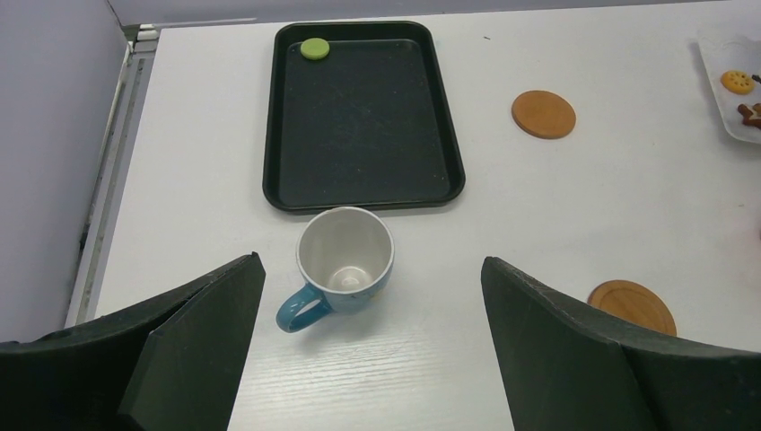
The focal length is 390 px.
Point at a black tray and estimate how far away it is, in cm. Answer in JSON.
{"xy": [363, 152], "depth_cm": 50.8}
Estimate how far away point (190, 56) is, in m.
0.589
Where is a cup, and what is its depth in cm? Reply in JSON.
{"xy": [345, 246], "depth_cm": 38.7}
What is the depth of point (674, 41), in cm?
64.8
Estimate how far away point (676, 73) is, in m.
0.609
